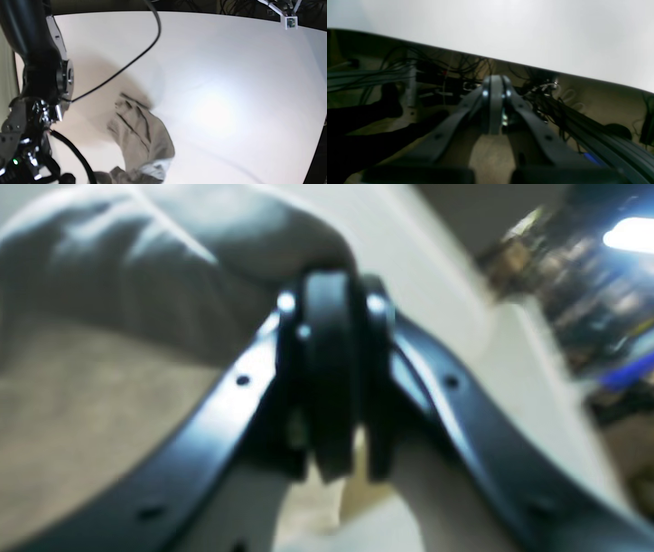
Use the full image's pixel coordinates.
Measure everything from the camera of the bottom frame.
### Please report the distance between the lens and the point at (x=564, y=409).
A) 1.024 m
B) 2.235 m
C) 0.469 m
C) 0.469 m

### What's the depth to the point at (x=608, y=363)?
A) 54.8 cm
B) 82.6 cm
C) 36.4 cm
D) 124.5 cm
D) 124.5 cm

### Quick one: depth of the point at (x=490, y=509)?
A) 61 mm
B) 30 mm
A) 61 mm

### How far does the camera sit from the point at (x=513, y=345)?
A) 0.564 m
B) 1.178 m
A) 0.564 m

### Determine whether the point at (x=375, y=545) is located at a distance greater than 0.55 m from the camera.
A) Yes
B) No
A) Yes

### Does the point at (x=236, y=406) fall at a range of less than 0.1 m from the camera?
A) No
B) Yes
B) Yes

